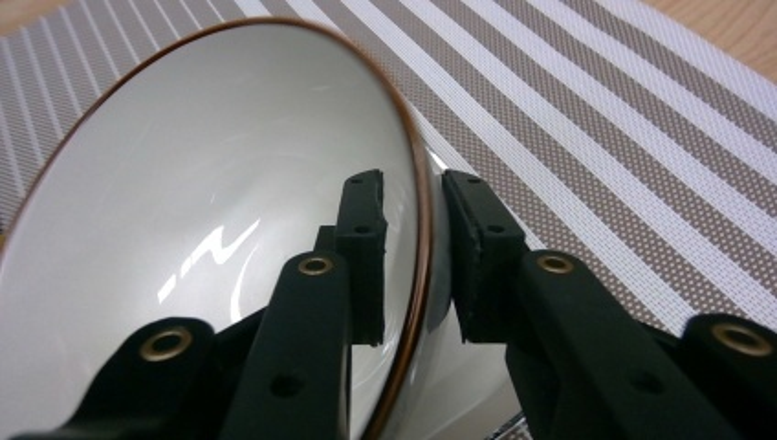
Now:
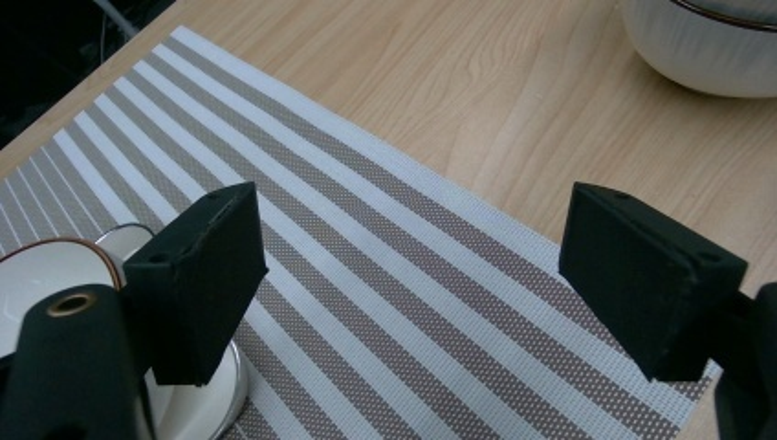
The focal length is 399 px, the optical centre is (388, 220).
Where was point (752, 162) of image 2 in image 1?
out of view
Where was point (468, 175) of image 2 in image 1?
out of view
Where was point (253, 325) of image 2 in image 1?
hidden
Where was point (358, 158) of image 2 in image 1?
[683, 69]
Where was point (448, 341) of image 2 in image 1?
out of view
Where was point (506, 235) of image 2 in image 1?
out of view
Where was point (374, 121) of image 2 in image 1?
[706, 25]
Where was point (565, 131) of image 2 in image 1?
out of view
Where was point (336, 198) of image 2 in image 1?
[651, 115]
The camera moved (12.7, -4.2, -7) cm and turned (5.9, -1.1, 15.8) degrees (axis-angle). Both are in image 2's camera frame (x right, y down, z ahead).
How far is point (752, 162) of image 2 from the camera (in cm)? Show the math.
Same point in image 1: out of view, so can't triangulate
Depth ≈ 17.9 cm
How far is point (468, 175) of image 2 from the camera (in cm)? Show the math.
Same point in image 1: out of view, so can't triangulate
Depth ≈ 21.7 cm
